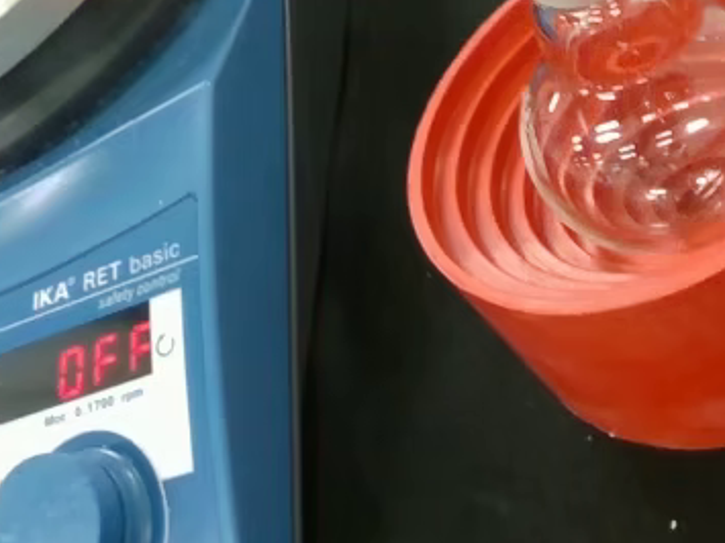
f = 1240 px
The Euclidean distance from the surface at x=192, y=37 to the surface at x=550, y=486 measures 14 cm.
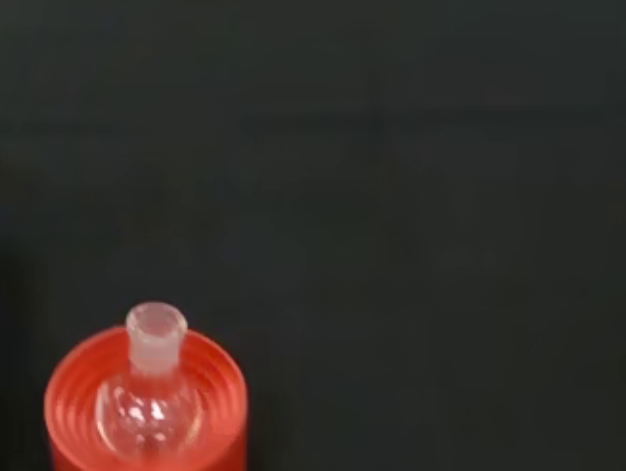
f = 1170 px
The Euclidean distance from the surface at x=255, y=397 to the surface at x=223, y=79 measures 28 cm.
